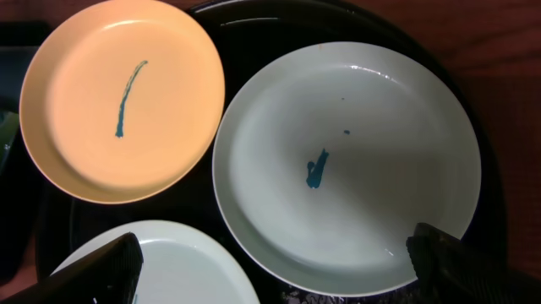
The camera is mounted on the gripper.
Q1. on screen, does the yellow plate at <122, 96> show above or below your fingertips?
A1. In the frame, the yellow plate at <122, 96> is above the fingertips.

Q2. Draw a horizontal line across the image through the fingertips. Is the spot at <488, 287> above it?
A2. No.

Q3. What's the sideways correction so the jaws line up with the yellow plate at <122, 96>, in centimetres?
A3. It's 13.6 centimetres to the left.

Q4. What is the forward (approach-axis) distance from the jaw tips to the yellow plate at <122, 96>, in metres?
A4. It's 0.178 metres.

